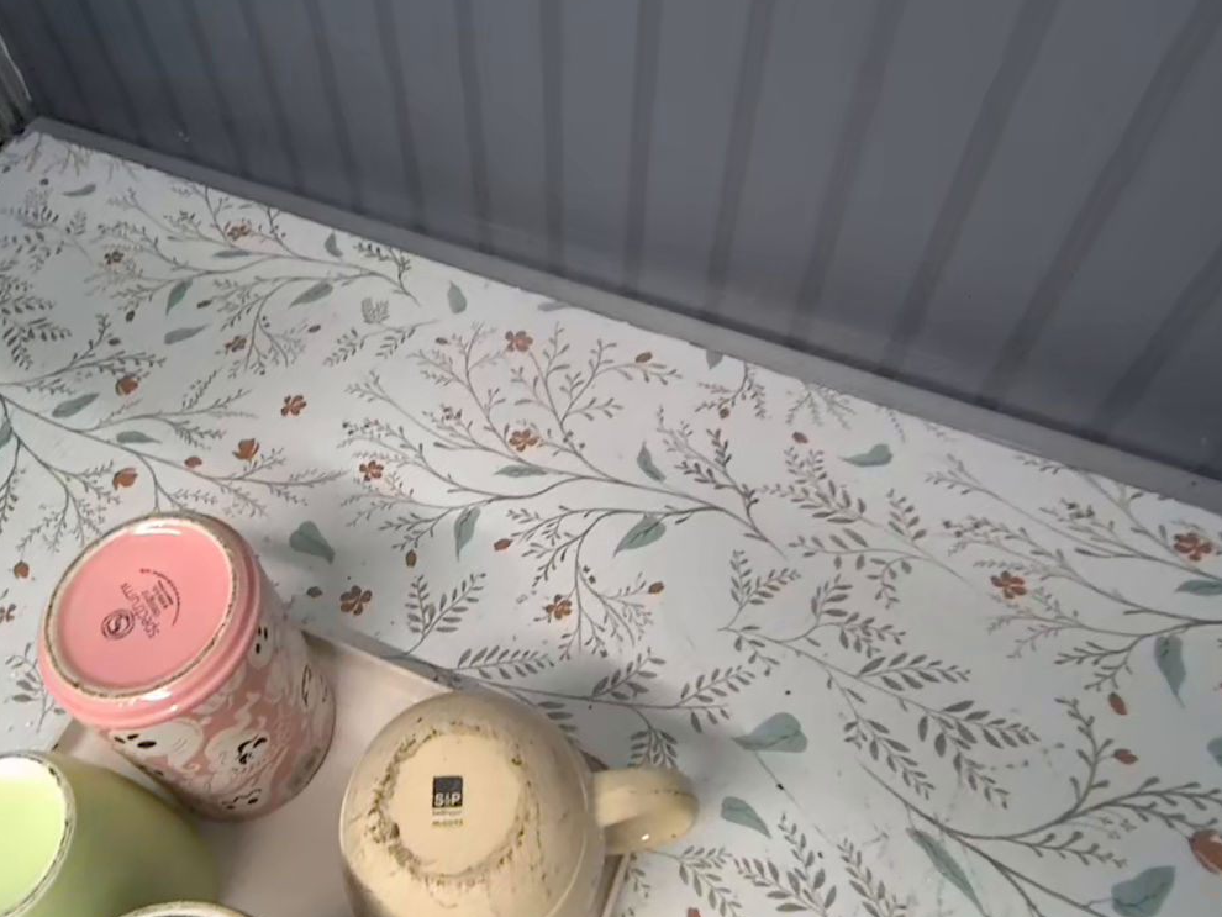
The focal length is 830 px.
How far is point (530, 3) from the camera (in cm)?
44.0
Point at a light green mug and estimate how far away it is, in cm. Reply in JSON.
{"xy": [47, 847], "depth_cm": 27.9}
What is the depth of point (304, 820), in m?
0.378
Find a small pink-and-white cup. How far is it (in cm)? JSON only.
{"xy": [178, 655], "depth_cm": 29.3}
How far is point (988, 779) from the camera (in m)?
0.361
